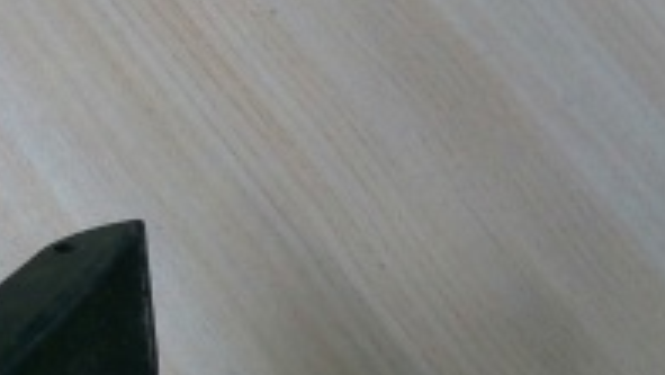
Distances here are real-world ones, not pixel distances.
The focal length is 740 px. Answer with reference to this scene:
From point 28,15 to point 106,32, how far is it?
1.6 centimetres

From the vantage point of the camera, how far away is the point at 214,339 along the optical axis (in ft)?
0.447

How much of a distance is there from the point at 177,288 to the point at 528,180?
0.226ft

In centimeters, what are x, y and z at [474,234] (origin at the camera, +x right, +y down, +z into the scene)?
(2.7, 0.9, 13.6)

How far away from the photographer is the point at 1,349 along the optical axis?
0.217 feet

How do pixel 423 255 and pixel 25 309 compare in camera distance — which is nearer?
pixel 25 309

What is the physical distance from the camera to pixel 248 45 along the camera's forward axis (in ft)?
0.479

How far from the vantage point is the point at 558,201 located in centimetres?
13.6

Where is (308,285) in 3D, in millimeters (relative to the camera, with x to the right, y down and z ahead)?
(-4, 18, 137)

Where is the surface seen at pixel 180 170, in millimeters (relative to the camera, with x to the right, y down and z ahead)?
(-28, -3, 143)

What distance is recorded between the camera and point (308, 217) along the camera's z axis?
13.9 centimetres

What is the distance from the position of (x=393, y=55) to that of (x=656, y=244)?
0.202 ft

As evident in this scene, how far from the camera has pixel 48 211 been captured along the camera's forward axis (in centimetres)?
14.3

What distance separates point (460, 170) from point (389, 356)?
0.122 feet

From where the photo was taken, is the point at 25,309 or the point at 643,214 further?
the point at 643,214

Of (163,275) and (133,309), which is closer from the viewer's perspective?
(133,309)

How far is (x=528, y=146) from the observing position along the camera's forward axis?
0.453 ft

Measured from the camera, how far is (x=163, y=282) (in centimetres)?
13.9

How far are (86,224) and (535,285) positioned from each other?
0.085 m

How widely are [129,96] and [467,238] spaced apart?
0.070m

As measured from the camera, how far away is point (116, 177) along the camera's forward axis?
14.3 centimetres
